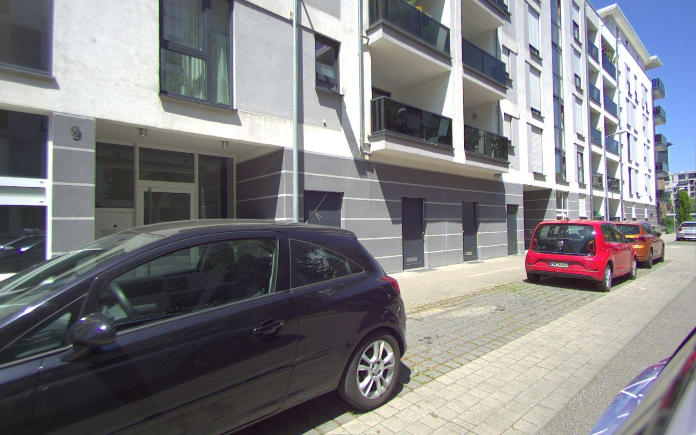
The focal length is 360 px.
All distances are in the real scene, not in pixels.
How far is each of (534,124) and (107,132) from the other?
56.7 feet

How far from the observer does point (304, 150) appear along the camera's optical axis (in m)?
8.31

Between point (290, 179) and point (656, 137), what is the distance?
4507cm

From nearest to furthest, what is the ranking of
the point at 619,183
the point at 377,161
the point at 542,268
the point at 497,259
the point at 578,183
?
1. the point at 542,268
2. the point at 377,161
3. the point at 497,259
4. the point at 578,183
5. the point at 619,183

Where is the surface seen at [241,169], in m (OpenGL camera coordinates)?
(-2.73, 1.12, -9.65)

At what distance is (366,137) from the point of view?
965cm

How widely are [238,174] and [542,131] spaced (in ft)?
50.0

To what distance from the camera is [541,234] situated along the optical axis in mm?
8677

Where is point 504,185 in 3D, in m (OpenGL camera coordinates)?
(6.63, 1.12, -14.78)

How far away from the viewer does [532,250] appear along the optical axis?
8.39 meters

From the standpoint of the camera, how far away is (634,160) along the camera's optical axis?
30483 mm

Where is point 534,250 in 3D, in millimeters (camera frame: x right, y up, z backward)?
(4480, -830, -8443)

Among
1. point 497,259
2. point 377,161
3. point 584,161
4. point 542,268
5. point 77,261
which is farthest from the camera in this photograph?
point 584,161

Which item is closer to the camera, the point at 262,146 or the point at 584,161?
the point at 262,146

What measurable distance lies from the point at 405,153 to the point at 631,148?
30089 millimetres

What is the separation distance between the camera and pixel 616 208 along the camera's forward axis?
27978 mm

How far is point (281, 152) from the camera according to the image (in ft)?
26.6

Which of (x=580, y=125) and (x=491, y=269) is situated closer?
(x=491, y=269)

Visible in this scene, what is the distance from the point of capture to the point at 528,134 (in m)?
16.4

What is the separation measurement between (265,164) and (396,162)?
12.7ft

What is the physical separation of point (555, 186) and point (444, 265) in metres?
10.5

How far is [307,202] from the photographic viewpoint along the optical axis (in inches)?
334

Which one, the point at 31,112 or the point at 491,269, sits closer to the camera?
the point at 31,112
